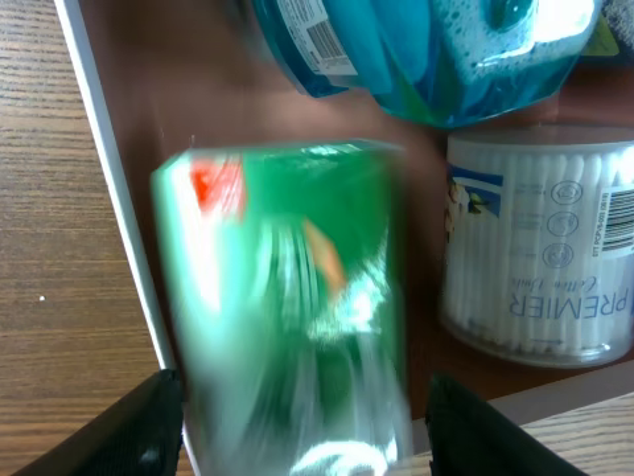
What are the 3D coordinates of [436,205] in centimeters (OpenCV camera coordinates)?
(5.9, -1.6, 21.5)

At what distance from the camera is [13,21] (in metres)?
0.15

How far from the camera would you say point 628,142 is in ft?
0.44

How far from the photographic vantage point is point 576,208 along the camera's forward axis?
5.50 inches

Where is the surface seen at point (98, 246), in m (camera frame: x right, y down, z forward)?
(-0.096, 0.004, 0.186)

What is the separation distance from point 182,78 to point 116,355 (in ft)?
0.44

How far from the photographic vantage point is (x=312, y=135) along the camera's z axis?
190 millimetres

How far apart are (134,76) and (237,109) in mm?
42

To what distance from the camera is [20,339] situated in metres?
0.19

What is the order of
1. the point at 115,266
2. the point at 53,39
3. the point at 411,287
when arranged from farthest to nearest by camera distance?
the point at 411,287 → the point at 115,266 → the point at 53,39

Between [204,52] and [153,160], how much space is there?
0.05 metres

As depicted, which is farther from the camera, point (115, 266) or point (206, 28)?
point (115, 266)

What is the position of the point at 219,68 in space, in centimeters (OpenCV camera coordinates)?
(-3.9, -6.9, 17.2)

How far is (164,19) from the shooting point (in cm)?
16.2

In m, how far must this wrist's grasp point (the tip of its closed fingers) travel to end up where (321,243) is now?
0.03

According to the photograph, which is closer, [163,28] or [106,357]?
[163,28]

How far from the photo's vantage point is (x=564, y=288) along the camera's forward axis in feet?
0.48

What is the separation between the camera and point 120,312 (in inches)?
7.81

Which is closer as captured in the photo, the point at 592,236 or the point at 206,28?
the point at 592,236

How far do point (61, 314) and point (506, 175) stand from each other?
0.638 ft

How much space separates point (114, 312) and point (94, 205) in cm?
5.2

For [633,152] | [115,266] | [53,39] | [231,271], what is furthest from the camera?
[115,266]

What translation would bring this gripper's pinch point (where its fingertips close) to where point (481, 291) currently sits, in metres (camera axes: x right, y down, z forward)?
(0.063, -0.014, 0.063)

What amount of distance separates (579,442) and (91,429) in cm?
35.3

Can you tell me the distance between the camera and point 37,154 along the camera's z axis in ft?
0.55

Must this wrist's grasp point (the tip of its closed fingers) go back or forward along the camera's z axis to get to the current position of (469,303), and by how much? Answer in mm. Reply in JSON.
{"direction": "forward", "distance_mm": 68}

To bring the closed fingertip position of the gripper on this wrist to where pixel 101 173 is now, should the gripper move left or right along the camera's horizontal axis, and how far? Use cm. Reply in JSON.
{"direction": "left", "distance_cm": 8.7}
